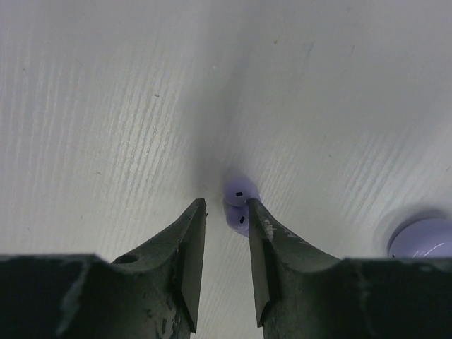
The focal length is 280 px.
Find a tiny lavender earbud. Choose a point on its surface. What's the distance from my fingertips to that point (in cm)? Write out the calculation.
Where the fingertips would meet: pixel (225, 204), depth ≈ 14.9 cm
Tiny lavender earbud: pixel (239, 190), depth ≈ 15.0 cm
Ahead = object depth − fingertip depth = 15.0 − 14.9 = 0.1 cm
Right of the fingertips ≈ 0.7 cm
Down from the fingertips ≈ -0.8 cm
Straight-line distance = √(ahead² + right² + down²) = √(0.1² + 0.7² + (-0.8)²) = 1.1 cm
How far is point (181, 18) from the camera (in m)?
0.12
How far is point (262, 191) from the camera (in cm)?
15.8
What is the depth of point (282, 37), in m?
0.13
